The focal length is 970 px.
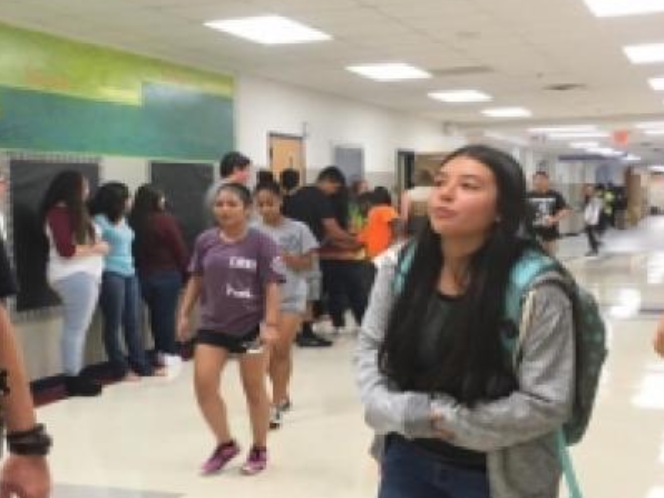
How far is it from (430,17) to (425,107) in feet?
26.4

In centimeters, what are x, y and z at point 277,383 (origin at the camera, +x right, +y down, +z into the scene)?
(-33, 81, 580)

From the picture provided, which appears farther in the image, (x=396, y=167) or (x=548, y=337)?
(x=396, y=167)

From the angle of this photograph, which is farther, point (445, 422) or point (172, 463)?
point (172, 463)

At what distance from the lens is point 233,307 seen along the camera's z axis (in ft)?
15.0

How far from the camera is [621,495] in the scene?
4.31 m

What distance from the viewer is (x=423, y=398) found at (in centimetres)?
199

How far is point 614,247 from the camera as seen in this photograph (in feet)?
73.9

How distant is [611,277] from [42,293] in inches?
386

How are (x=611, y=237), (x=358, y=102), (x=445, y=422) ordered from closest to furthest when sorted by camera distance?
1. (x=445, y=422)
2. (x=358, y=102)
3. (x=611, y=237)

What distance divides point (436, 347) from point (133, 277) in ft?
19.0

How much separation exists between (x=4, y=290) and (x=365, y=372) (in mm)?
838

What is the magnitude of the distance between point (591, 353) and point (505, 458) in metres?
0.31

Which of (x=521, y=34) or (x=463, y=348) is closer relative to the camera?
(x=463, y=348)

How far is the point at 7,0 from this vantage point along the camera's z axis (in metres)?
6.61

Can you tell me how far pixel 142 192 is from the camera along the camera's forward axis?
792cm

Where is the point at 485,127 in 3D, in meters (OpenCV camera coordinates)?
(3.15, -2.51, 20.30)

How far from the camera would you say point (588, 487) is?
4.44 m

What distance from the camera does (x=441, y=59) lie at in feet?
34.1

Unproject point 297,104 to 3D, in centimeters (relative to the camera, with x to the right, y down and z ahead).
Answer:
(-44, -182, 1218)

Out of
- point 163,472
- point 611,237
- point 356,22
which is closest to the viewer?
point 163,472

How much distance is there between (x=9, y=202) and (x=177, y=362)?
1.93 meters

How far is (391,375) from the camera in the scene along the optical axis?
2.14m
